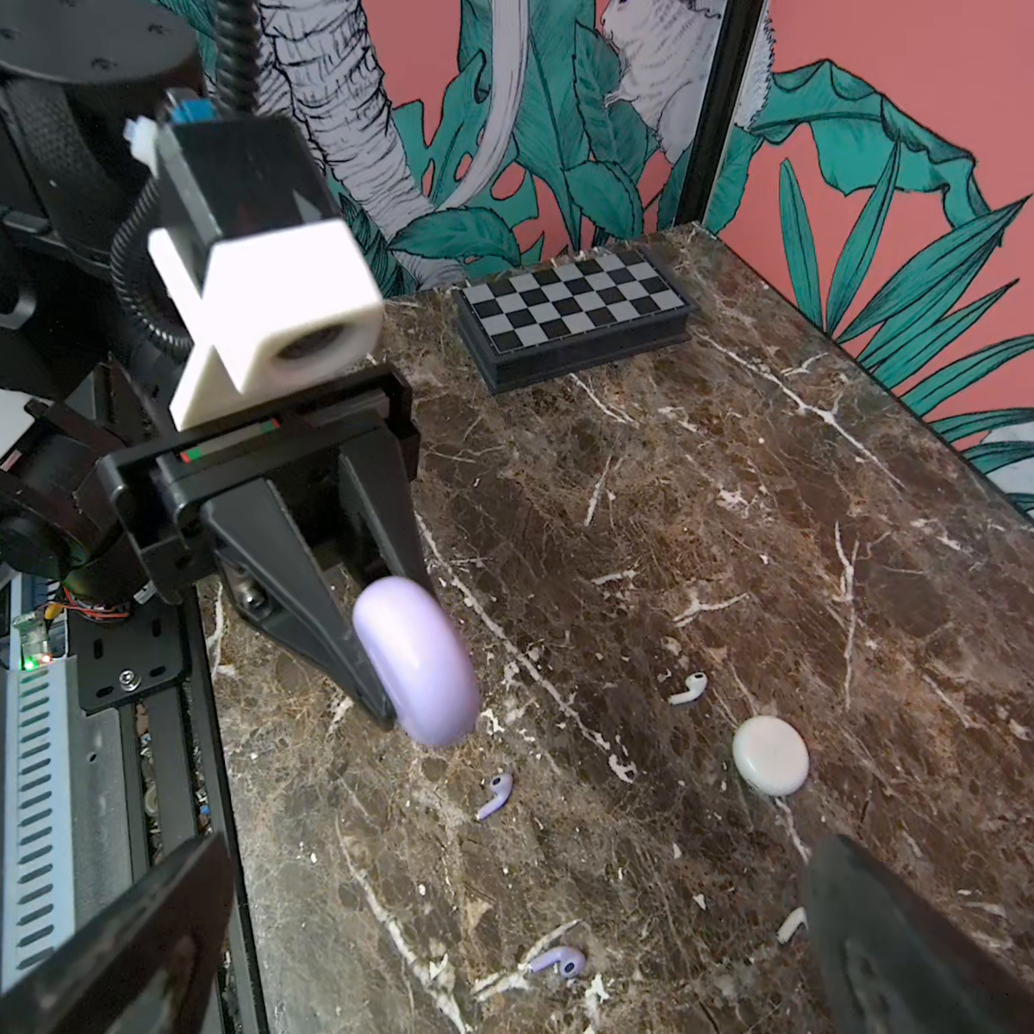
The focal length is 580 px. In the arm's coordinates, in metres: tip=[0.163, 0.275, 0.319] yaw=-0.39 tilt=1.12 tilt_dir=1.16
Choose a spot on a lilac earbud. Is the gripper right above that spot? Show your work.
Lilac earbud: at (500, 784)
Going straight down, the gripper lands at: (484, 972)
Gap right in the image ≈ 0.008 m
Gap up in the image ≈ 0.096 m
Image right, in the arm's axes = (cos(yaw), sin(yaw)) = (cos(-0.39), sin(-0.39)) = (0.925, -0.380)
Image up, in the arm's axes = (-sin(yaw), cos(yaw)) = (0.380, 0.925)
Move = gap right × image right + gap up × image up = 0.008 × (0.925, -0.380) + 0.096 × (0.380, 0.925) = (0.044, 0.086) m
Target = tip + move = (0.163, 0.275) + (0.044, 0.086) = (0.207, 0.361) m
Distance to move = √(0.044² + 0.086²) = 0.097 m
Lined up (within 0.02 m)? 0.097 ≥ 0.02, so no
